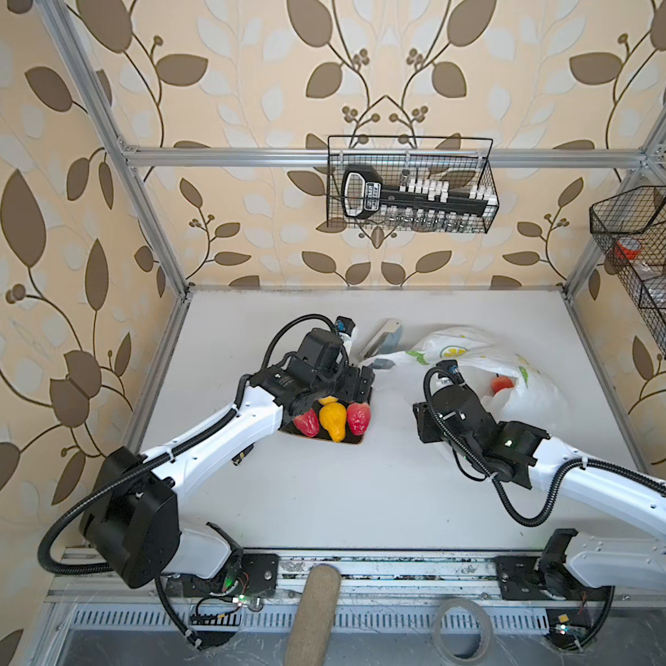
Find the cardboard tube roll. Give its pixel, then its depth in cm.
(312, 622), 67.9 cm
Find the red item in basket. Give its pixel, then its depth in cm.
(627, 248), 89.4 cm
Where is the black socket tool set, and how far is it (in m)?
(431, 203), 0.841 m
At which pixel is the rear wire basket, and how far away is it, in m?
(365, 191), 0.850 m
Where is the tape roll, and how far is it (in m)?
(486, 625), 0.718 m
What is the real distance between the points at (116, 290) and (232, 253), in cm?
33.2
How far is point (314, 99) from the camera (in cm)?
85.6
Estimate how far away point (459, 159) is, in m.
0.921
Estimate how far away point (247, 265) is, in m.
1.198
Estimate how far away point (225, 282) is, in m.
1.266
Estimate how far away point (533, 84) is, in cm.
83.5
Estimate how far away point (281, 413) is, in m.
0.566
